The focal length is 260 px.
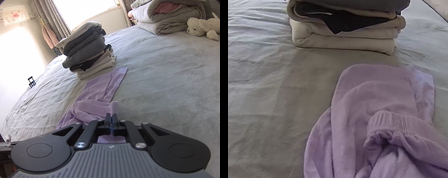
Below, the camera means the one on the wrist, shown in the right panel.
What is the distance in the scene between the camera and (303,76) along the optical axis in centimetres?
32.5

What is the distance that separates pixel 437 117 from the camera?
309 millimetres

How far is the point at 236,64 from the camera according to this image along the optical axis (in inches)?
12.83

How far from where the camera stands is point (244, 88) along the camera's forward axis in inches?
11.20

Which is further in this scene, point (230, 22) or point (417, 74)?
point (230, 22)

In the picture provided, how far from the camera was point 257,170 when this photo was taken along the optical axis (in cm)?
19.7

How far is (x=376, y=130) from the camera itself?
21.5 cm

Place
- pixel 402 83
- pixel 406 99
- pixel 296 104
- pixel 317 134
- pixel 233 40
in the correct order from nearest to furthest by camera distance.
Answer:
pixel 317 134, pixel 296 104, pixel 406 99, pixel 402 83, pixel 233 40

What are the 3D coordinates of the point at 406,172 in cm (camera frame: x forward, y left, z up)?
(18.3, -5.2, -6.3)

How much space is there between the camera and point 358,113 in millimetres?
264

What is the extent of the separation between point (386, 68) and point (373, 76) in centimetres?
3.8

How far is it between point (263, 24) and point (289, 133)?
285 millimetres

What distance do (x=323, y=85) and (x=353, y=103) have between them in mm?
56

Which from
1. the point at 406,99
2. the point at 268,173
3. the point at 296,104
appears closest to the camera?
the point at 268,173

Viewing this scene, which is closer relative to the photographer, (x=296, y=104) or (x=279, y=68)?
(x=296, y=104)

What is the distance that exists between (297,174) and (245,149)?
5.3 cm

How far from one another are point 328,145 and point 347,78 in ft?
0.38

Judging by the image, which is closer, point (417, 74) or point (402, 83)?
point (402, 83)

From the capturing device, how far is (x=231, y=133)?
0.739 ft

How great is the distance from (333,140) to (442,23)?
63.0 centimetres

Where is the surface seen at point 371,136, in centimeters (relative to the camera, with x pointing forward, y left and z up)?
(21.2, -2.8, -4.0)

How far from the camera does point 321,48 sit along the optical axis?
0.41m

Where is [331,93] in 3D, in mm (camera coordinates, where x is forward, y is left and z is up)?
(305, 8, -5)
